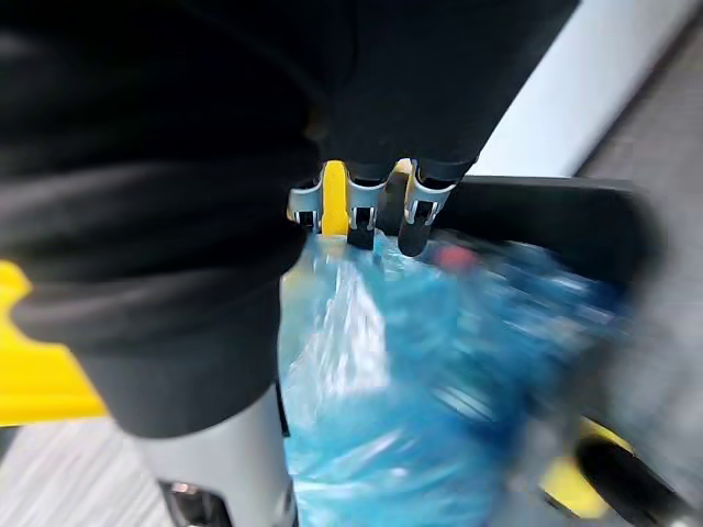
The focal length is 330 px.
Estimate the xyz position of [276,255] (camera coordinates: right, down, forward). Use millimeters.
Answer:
(-12, -4, 58)

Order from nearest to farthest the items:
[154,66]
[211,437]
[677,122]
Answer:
[154,66], [211,437], [677,122]

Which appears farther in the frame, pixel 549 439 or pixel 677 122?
pixel 677 122

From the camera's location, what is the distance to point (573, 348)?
18.7cm

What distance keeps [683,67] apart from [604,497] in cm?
92.2

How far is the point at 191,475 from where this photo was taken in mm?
62

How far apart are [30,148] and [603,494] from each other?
0.622 feet

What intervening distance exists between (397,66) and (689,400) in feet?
1.975

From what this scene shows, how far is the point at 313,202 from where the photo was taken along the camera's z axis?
145 mm

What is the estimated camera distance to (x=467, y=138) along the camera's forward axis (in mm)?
79

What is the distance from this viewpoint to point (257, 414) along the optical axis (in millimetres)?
65

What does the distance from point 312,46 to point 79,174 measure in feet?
0.113

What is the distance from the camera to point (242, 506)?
0.068 metres

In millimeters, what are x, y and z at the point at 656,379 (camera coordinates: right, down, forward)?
(430, 141, 449)

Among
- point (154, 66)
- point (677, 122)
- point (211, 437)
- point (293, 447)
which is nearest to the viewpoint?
point (154, 66)

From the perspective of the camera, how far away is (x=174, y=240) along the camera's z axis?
0.046 meters

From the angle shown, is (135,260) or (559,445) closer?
(135,260)

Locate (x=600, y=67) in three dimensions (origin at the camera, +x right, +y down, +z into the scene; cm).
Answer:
(44.4, -36.1, 56.5)

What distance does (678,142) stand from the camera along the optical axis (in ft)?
1.900

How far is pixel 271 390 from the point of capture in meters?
0.068

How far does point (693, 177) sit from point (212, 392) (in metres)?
0.796

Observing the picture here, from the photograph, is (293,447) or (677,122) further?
(677,122)

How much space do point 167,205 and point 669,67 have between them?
101.3 cm
